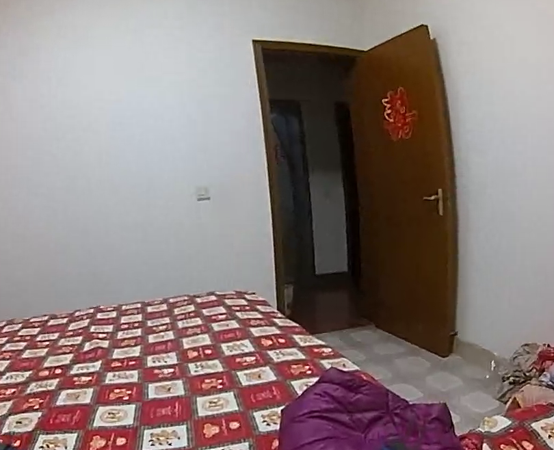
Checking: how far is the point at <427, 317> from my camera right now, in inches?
102.9
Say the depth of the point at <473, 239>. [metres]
2.324
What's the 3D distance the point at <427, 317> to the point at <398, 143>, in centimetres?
116.3
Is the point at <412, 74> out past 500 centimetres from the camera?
No
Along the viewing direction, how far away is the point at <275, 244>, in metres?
2.763
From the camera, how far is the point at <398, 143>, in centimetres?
278.5
